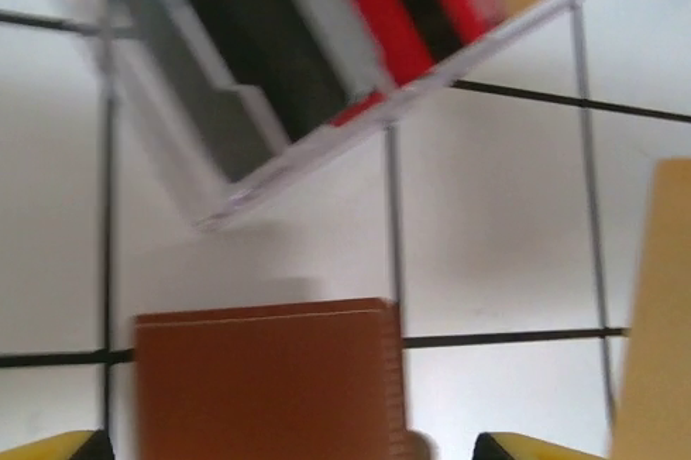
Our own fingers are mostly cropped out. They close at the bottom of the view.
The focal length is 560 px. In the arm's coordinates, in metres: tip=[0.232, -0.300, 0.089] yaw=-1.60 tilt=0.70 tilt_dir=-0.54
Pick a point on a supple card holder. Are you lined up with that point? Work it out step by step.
Supple card holder: pixel (274, 424)
Spot straight below the gripper: (209, 412)
Offset right in the image: about 0.015 m
Offset up in the image: about -0.003 m
Image right, in the arm's axes = (cos(yaw), sin(yaw)) = (cos(-1.60), sin(-1.60)) = (-0.029, -1.000)
Image up, in the arm's axes = (-sin(yaw), cos(yaw)) = (1.000, -0.029)
Move = offset right * image right + offset up * image up = 0.015 * (-0.029, -1.000) + (-0.003) * (1.000, -0.029) = (-0.003, -0.015) m
Goal = tip + move = (0.232, -0.300) + (-0.003, -0.015) = (0.229, -0.315) m
Distance to move = sqrt((-0.003)^2 + (-0.015)^2) = 0.015 m
Lined up (within 0.02 m)? 0.015 < 0.02, so yes
